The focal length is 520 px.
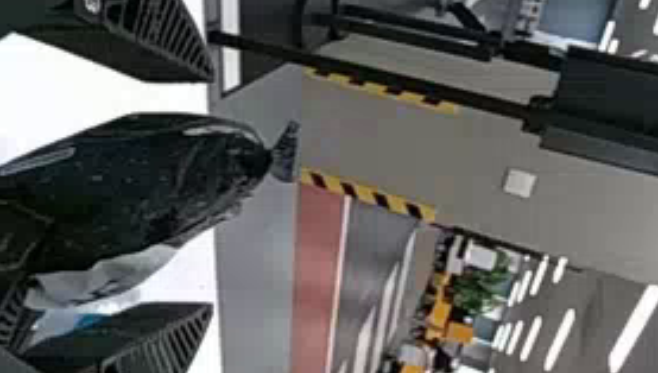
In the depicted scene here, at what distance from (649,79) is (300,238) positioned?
2.424 m

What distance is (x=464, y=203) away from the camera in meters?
2.545

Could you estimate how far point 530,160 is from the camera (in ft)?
7.564

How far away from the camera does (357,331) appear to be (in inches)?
225.50

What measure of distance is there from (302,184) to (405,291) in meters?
5.121

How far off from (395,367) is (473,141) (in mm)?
6988

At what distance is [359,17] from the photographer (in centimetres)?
274.2

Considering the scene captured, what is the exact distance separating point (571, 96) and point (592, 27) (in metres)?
9.494

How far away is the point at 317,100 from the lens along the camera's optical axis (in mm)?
2653

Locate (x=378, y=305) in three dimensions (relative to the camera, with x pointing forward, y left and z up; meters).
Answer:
(6.462, -0.644, -1.507)

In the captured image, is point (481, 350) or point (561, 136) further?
point (481, 350)

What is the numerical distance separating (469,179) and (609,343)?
13.095ft

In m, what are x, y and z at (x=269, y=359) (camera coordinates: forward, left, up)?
(3.513, 0.390, -1.172)

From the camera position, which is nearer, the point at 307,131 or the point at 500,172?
the point at 500,172

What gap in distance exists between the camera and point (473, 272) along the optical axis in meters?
9.568

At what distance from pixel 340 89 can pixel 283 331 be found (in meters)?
1.869

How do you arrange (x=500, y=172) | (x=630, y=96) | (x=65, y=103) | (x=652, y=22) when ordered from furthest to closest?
1. (x=652, y=22)
2. (x=500, y=172)
3. (x=630, y=96)
4. (x=65, y=103)

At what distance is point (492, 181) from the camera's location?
2.426 meters

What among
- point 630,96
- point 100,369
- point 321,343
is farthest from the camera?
point 321,343

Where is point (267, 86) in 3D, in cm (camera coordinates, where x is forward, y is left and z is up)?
(237.0, 27.0, 45.0)

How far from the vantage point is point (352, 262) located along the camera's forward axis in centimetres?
481.3

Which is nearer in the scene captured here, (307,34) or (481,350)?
(307,34)

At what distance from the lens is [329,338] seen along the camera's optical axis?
4762mm
